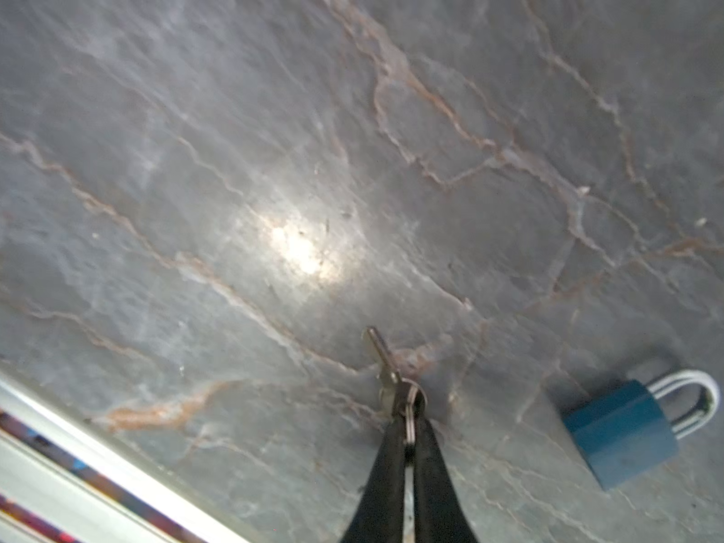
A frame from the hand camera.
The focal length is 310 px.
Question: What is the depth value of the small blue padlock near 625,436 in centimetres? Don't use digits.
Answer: nine centimetres

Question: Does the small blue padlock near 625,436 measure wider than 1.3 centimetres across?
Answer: yep

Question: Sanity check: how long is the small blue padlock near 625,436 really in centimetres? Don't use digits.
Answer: four centimetres

